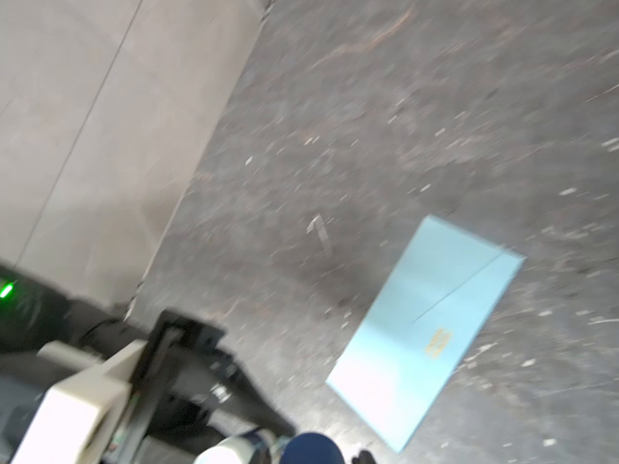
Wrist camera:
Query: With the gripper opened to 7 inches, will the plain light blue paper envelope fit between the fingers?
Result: Yes.
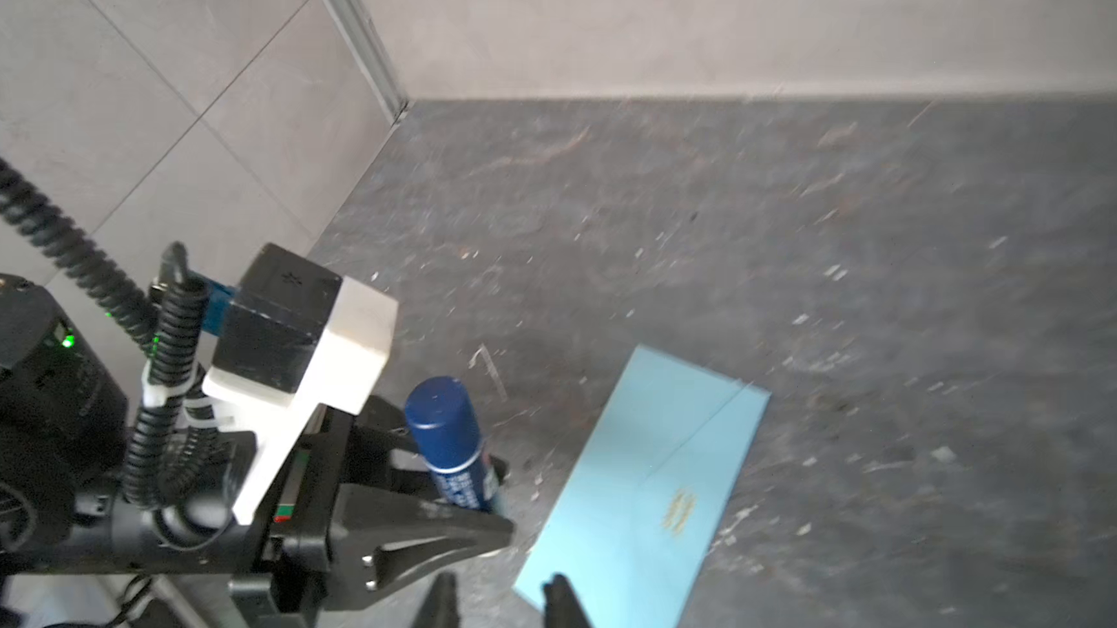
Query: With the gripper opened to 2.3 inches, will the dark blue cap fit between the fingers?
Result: Yes.
